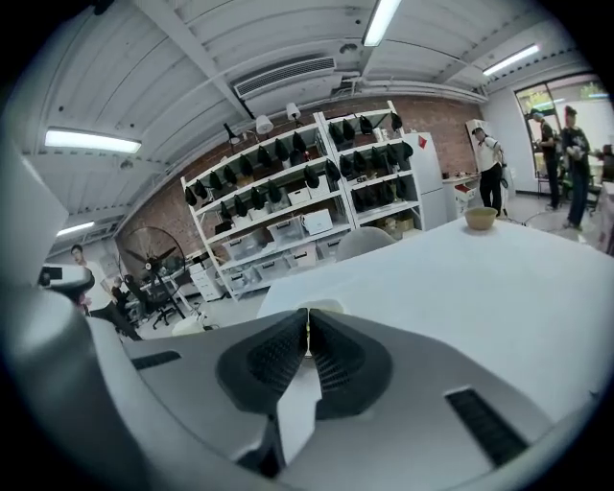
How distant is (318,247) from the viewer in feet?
6.955

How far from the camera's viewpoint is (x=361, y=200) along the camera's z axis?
181.3 centimetres

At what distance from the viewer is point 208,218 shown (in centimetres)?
266.5

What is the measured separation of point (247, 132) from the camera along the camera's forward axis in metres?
2.245

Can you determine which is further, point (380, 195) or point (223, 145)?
point (223, 145)

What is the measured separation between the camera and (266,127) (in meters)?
1.655

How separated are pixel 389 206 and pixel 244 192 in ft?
6.779

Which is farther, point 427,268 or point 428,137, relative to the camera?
point 428,137

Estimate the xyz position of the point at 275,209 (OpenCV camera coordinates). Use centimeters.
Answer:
(-43.2, -40.0, 186.5)

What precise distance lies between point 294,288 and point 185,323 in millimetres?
1622

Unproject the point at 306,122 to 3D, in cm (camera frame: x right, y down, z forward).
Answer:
(-4.0, -212.7, 221.1)

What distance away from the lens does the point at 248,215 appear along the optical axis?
1.944 metres

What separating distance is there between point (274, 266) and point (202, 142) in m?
3.017

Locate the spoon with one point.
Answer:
(308, 322)

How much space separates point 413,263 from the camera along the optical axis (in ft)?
1.197

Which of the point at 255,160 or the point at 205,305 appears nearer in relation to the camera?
the point at 255,160

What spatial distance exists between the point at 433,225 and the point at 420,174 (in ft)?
2.892

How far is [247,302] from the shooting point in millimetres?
2211
